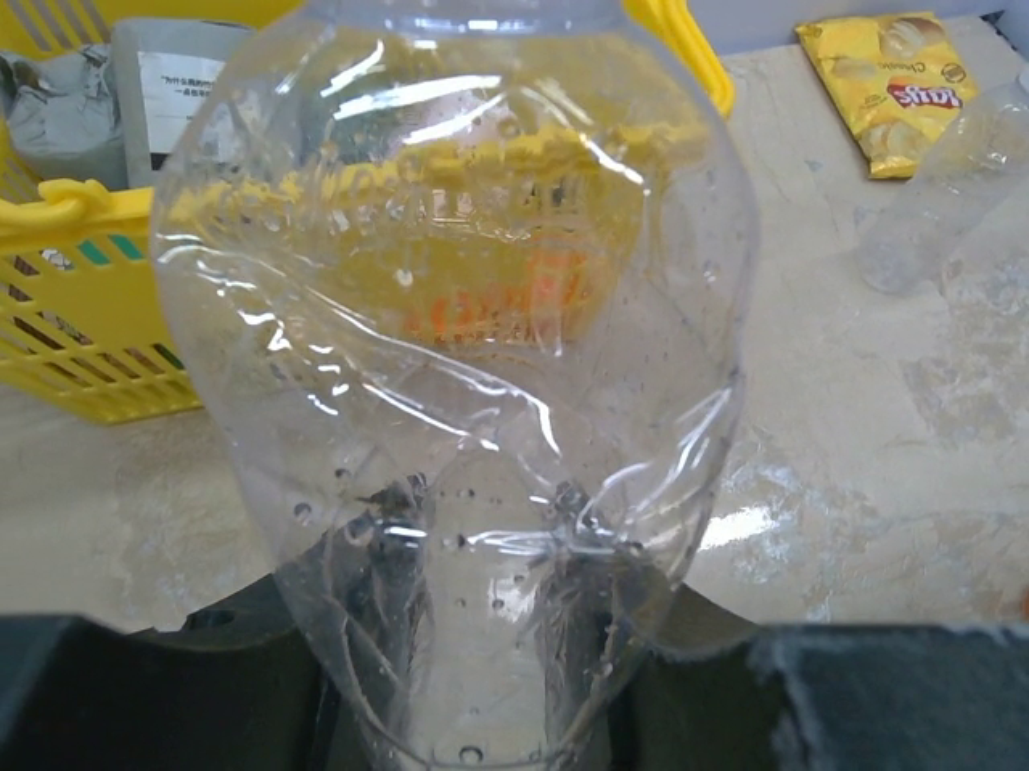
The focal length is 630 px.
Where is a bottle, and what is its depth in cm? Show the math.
Pixel: (967, 175)
Opposite edges: (925, 157), (990, 210)
Size in the image = sqrt((990 - 925)^2 + (210 - 157)^2) = 84 px
Actual size ≈ 6.4 cm
Distance = focal length * actual size / size in the image = 630 * 6.4 / 84 = 48.0 cm
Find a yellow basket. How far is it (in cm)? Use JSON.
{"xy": [87, 346], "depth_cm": 35.5}
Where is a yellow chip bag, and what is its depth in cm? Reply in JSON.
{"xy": [891, 71], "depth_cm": 66.2}
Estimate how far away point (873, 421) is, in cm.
49.6
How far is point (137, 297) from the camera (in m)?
0.322
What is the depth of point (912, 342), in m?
0.532
